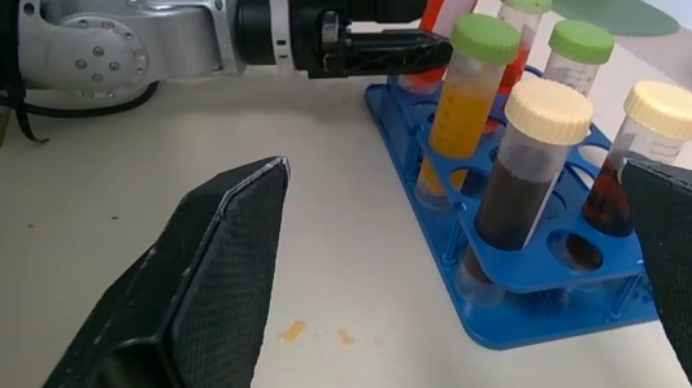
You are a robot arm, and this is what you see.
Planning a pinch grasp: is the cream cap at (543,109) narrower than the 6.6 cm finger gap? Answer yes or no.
Yes
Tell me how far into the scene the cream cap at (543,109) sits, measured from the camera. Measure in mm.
About 201 mm
